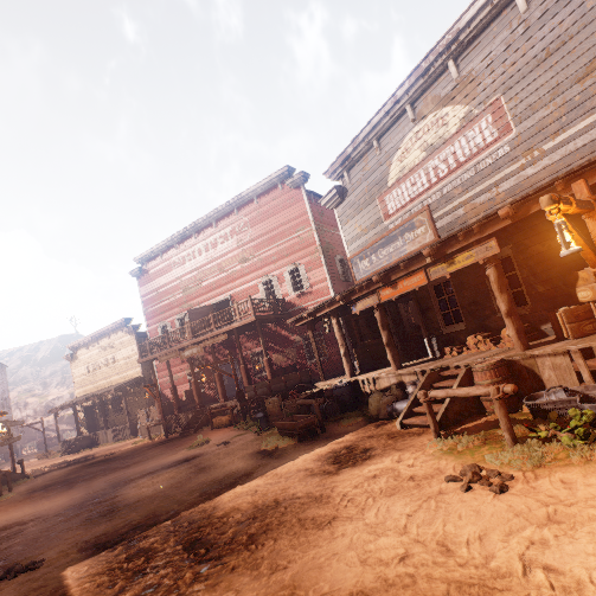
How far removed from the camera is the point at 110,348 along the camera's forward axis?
31.8 metres

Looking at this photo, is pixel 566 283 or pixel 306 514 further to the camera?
pixel 566 283

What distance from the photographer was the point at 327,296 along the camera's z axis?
811 inches

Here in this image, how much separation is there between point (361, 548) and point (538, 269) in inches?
297

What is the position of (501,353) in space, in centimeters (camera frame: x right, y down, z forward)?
(440, 120, 798)

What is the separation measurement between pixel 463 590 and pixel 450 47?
11.2 metres

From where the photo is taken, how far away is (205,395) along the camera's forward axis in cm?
2588

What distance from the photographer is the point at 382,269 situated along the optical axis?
1040cm

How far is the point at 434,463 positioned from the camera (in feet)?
18.5

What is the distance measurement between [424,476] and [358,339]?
8.91 metres

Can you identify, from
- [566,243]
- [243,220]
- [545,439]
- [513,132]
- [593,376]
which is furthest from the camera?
[243,220]

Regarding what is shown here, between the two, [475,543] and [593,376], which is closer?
[475,543]

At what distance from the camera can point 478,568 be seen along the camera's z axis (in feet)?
10.1

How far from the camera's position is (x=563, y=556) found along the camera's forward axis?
9.54 feet

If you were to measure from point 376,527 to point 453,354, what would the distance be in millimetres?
7222

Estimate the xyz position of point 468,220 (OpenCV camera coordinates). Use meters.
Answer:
(4.61, -2.08, 10.03)

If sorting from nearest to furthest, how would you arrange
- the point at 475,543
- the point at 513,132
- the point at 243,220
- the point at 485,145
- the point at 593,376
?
the point at 475,543 < the point at 593,376 < the point at 513,132 < the point at 485,145 < the point at 243,220

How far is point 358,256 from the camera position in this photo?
1130 centimetres

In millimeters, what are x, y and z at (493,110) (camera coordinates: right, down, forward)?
(4728, -4519, 8954)

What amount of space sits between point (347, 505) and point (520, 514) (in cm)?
217

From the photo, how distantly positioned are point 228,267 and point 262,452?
16106 mm

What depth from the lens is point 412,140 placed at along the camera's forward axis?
1129cm

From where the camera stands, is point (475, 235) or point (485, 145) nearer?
point (475, 235)
